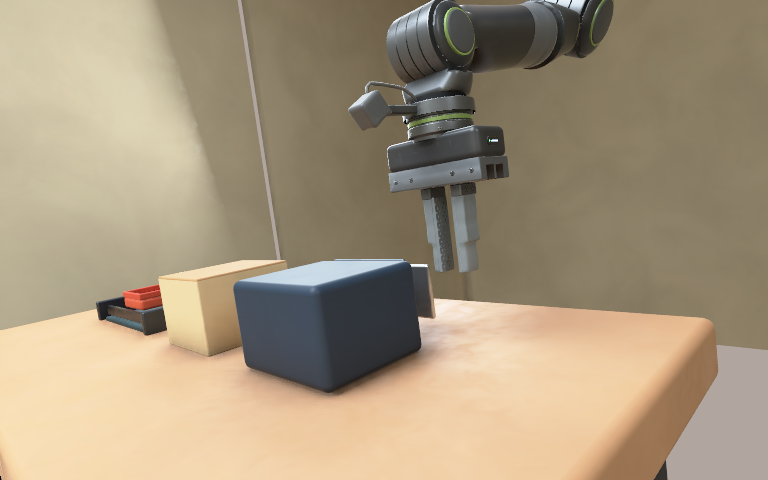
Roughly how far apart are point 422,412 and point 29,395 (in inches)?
16.52

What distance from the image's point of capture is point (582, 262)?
2.766m

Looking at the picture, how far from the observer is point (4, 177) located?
1.588 metres

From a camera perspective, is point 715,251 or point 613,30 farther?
point 613,30

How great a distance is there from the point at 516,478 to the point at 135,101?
2.068m

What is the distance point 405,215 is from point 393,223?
0.399 ft

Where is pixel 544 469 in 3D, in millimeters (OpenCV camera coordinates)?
(83, 119, 245)

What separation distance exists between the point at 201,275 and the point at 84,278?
148.6 cm

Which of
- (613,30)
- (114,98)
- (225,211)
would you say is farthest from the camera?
(613,30)

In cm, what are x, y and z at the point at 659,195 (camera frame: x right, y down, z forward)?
(142.0, -22.9, 242.8)

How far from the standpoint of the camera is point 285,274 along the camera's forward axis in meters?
0.462

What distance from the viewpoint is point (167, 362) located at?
21.02 inches

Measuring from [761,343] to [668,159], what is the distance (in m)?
0.970

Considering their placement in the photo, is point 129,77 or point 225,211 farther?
point 225,211

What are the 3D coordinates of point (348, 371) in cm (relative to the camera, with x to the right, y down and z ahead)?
(-2.9, 10.8, 38.8)

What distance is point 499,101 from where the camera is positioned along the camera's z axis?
298.5 centimetres

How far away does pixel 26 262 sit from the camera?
162.2 cm

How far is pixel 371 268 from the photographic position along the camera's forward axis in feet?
1.393

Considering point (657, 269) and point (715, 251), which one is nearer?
point (715, 251)

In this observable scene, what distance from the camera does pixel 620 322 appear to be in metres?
0.463

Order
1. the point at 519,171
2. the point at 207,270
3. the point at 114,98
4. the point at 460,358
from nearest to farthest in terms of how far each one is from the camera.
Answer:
the point at 460,358
the point at 207,270
the point at 114,98
the point at 519,171

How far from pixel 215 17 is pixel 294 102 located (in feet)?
1.681

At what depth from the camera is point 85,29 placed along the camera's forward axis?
1.769 metres
